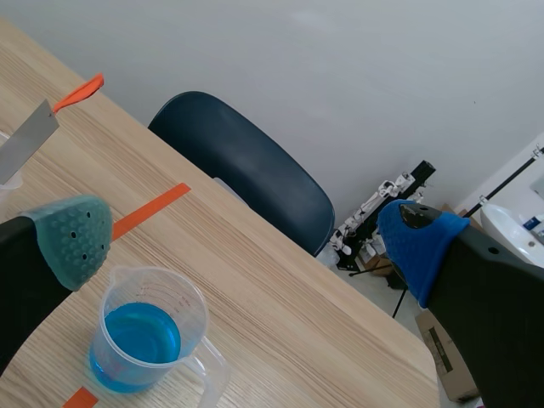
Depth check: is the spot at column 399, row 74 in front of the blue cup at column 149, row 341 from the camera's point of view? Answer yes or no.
no
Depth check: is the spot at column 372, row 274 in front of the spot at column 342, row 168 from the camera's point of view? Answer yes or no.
no
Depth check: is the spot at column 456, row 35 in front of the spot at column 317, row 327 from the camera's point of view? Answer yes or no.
no
